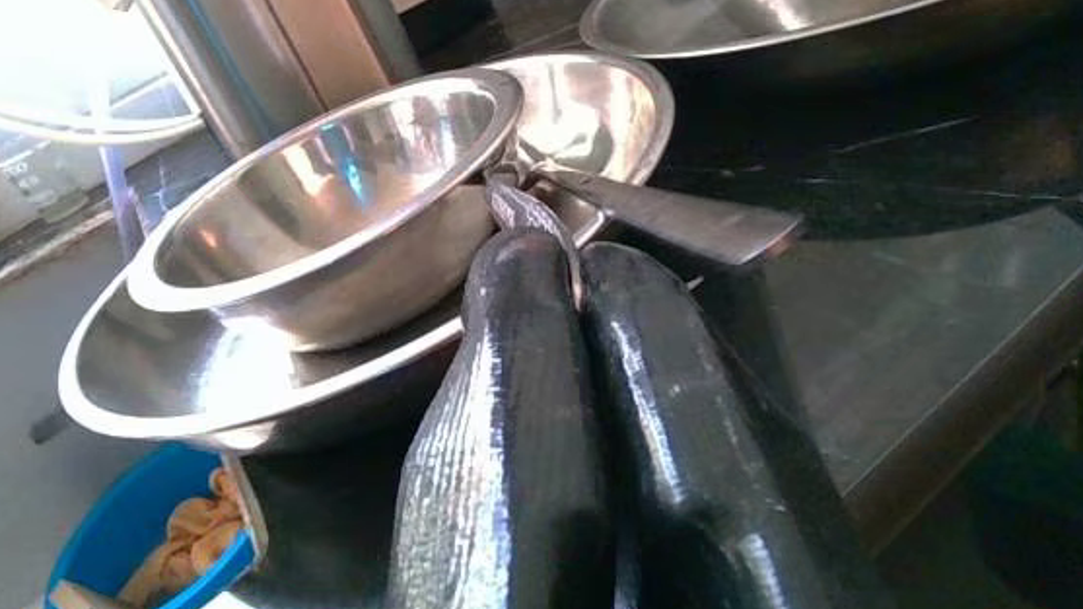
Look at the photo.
Were the photo reflected across its vertical midline, where would the smaller bowl located at x=280, y=214 end up, right or left?
Answer: Right.
If you ran np.fliplr on the photo, which side would the smaller bowl located at x=280, y=214 appear on, right or left?
Answer: Right.
